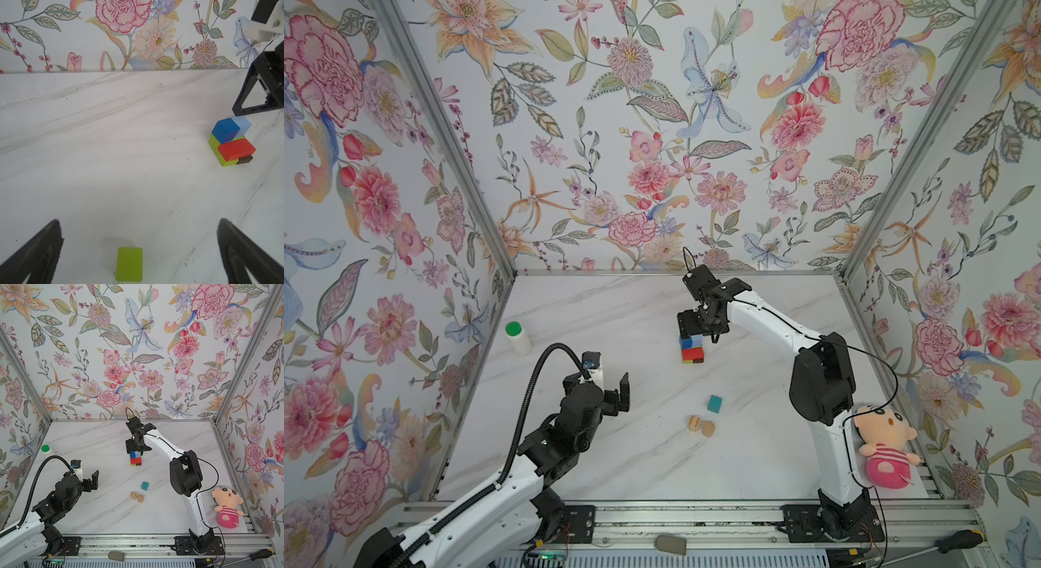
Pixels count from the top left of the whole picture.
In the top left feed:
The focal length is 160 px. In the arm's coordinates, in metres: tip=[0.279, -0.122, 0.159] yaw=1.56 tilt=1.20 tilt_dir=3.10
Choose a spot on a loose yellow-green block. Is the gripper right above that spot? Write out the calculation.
Loose yellow-green block: pixel (128, 264)
Spot straight below the gripper: (132, 261)
Offset right in the picture ≈ -0.004 m
Offset up in the picture ≈ -0.003 m
Picture right, in the arm's axes = (cos(yaw), sin(yaw)) = (cos(1.56), sin(1.56)) = (0.011, 1.000)
Picture up, in the arm's axes = (-sin(yaw), cos(yaw)) = (-1.000, 0.011)
Move = offset right * picture right + offset up * picture up = -0.004 * (0.011, 1.000) + (-0.003) * (-1.000, 0.011) = (0.003, -0.004) m
Target = tip + move = (0.279, -0.122) + (0.003, -0.004) = (0.282, -0.126) m
Distance to move = sqrt(0.003^2 + (-0.004)^2) = 0.005 m
Lined up (within 0.02 m)? 0.005 < 0.02, so yes
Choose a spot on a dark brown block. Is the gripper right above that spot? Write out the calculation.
Dark brown block: pixel (246, 160)
Spot straight below the gripper: (132, 261)
Offset right in the picture ≈ 0.214 m
Offset up in the picture ≈ 0.147 m
Picture right, in the arm's axes = (cos(yaw), sin(yaw)) = (cos(1.56), sin(1.56)) = (0.011, 1.000)
Picture up, in the arm's axes = (-sin(yaw), cos(yaw)) = (-1.000, 0.011)
Move = offset right * picture right + offset up * picture up = 0.214 * (0.011, 1.000) + 0.147 * (-1.000, 0.011) = (-0.145, 0.216) m
Target = tip + move = (0.279, -0.122) + (-0.145, 0.216) = (0.134, 0.094) m
Distance to move = sqrt((-0.145)^2 + 0.216^2) = 0.260 m
Lined up (within 0.02 m)? 0.260 >= 0.02, so no
